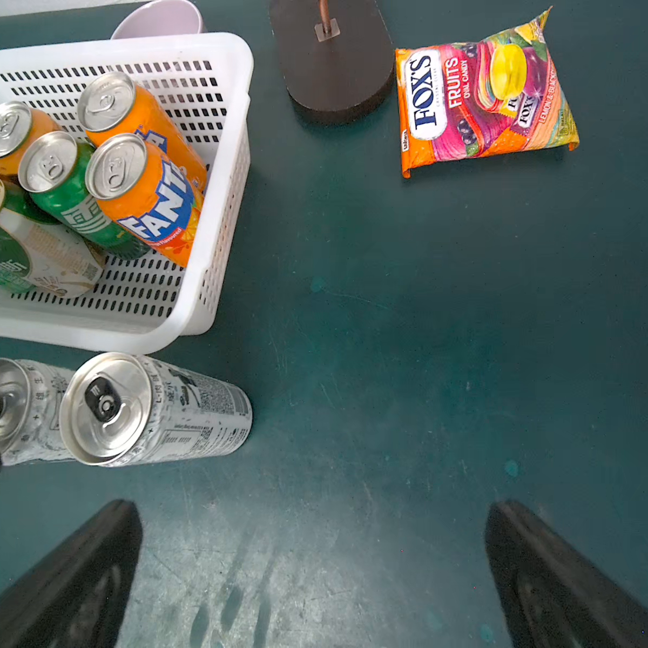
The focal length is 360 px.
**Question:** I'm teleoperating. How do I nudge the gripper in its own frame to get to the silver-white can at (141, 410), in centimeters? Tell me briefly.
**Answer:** Go 8.7 cm left, 3.8 cm down and 8.6 cm forward.

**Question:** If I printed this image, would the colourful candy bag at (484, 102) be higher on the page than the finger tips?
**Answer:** Yep.

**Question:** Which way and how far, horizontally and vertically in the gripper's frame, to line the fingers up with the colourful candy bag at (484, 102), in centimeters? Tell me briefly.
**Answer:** Move 16.3 cm right and 10.4 cm up.

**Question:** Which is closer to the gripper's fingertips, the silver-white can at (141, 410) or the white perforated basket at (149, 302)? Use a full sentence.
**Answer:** When the silver-white can at (141, 410) and the white perforated basket are compared by distance to the fingertips, the closer is the silver-white can.

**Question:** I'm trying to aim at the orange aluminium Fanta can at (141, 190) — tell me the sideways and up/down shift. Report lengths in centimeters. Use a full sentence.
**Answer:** Lining up the fingers on the orange aluminium Fanta can at (141, 190) means moving them 12.5 cm left and 4.6 cm up.

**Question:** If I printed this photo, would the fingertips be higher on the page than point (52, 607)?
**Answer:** Yep.

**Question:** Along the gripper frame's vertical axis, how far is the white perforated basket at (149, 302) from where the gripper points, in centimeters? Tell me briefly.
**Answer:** The gripper should go 6.8 cm down.

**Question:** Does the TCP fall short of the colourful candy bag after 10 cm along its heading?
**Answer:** yep

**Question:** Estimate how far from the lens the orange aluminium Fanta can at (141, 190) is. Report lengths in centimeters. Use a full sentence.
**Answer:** The distance from the camera to the orange aluminium Fanta can at (141, 190) is 27.3 cm.

